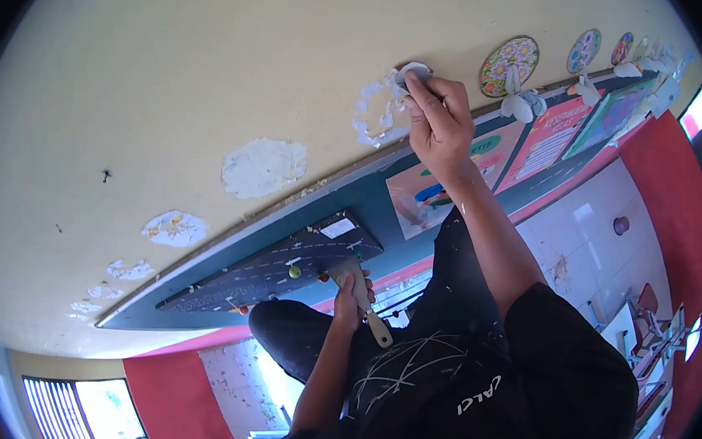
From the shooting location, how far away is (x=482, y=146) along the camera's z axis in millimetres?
403

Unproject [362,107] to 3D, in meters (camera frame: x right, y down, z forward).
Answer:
(0.012, -0.120, 0.253)

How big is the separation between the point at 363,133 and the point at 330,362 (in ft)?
1.33

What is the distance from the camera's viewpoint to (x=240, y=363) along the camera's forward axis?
2584 millimetres

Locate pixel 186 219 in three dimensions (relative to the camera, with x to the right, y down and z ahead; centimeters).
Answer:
(-22.7, -0.2, 29.7)

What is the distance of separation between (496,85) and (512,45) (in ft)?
0.24

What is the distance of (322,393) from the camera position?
38.3cm

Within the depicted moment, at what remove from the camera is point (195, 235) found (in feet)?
1.12

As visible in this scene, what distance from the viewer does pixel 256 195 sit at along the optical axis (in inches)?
12.86

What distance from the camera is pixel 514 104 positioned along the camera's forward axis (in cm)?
26.5

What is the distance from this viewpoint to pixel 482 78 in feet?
0.84

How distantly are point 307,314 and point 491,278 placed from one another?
1.612 feet

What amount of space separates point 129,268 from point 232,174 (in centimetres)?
31.2

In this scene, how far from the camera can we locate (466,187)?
28.9 centimetres

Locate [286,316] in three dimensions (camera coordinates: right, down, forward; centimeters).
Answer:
(-17.1, 25.5, 62.0)

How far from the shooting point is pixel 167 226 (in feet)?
0.95
